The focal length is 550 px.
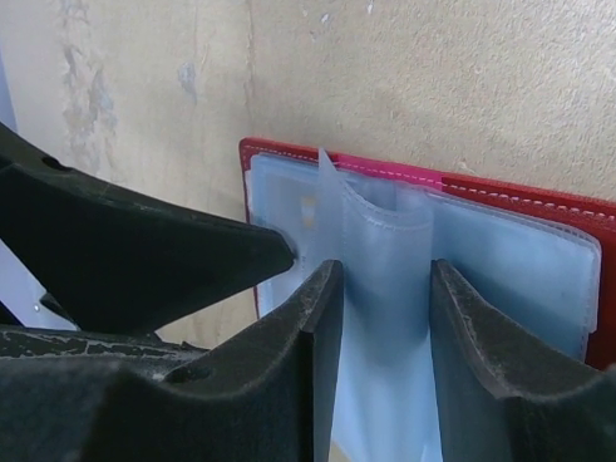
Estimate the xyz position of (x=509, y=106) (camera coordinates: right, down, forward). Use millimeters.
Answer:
(47, -29, 121)

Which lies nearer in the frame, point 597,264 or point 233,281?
point 597,264

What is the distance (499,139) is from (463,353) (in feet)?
0.21

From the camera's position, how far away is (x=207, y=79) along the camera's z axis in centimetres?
23.0

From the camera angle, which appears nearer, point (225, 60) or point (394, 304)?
point (394, 304)

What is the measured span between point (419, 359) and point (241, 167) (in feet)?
0.37

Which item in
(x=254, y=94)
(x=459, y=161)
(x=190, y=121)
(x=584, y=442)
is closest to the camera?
(x=584, y=442)

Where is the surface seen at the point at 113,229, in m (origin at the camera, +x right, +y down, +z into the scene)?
(-0.060, -0.001, 0.181)

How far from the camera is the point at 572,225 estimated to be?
0.12m

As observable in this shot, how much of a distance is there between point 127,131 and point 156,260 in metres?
0.15

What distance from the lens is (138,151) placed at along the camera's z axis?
1.021ft

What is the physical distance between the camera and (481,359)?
0.08 metres

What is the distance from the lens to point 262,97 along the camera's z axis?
20.1 cm

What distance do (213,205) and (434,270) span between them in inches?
5.67

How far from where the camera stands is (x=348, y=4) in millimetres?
154

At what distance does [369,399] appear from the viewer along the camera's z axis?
15.8cm

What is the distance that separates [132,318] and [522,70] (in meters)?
0.15

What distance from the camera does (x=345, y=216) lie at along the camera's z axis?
158 millimetres

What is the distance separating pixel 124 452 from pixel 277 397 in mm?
31

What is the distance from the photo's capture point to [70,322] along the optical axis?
20.7 cm

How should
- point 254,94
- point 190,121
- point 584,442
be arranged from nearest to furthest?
point 584,442
point 254,94
point 190,121

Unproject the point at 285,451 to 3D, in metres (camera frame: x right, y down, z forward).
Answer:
(-0.003, 0.028, 0.072)
